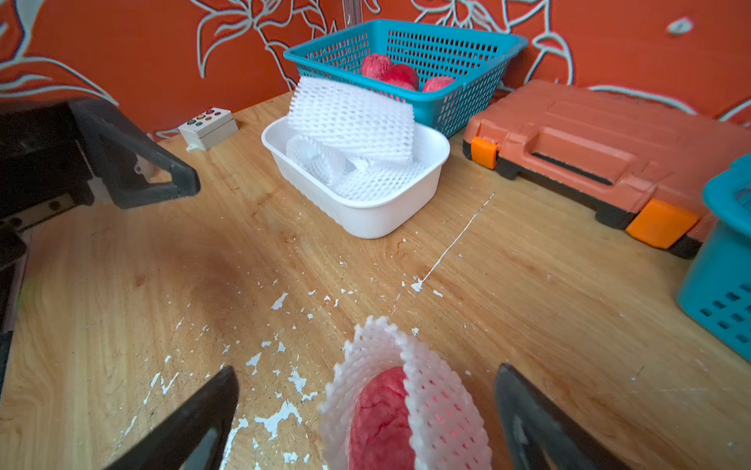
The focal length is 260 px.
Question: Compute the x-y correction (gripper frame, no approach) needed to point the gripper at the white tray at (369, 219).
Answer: left by 0.1 cm; down by 2.9 cm

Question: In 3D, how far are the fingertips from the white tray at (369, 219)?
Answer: 19.4 cm

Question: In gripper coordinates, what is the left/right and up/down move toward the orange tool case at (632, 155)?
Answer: right by 28.0 cm; up by 2.8 cm

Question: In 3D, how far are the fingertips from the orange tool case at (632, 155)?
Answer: 35.9 cm

